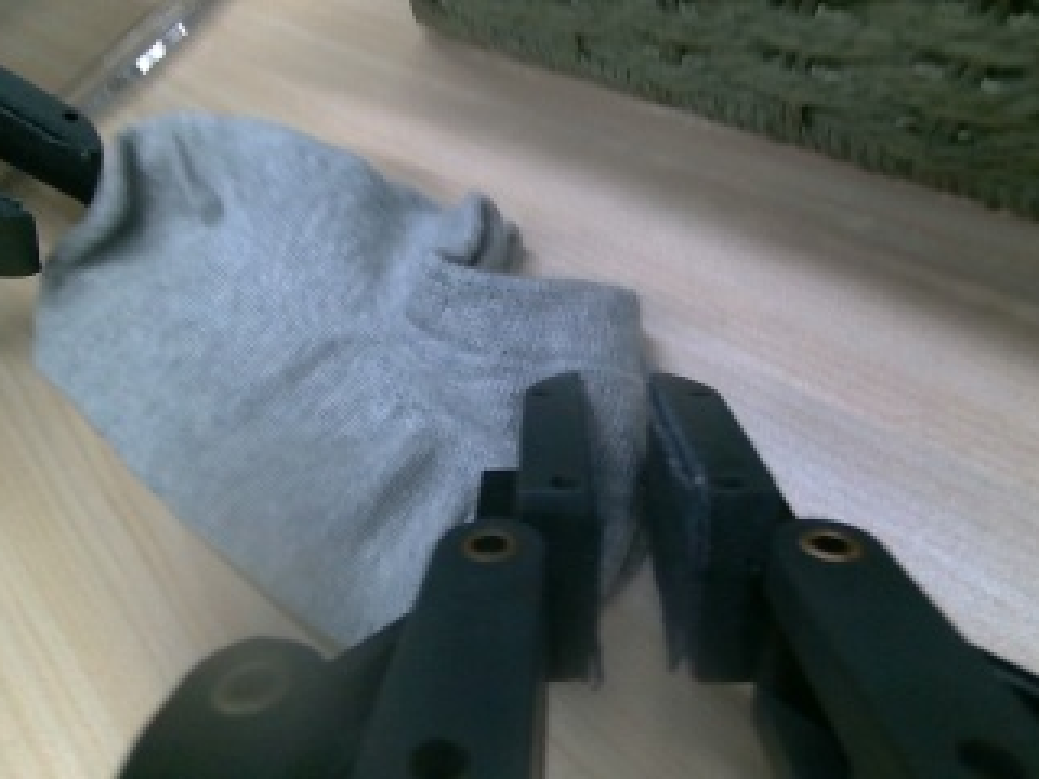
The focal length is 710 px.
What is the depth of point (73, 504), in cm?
15.7
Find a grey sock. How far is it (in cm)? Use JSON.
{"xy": [300, 342], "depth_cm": 12.6}
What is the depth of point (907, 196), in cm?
12.9
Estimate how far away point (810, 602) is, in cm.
6.1
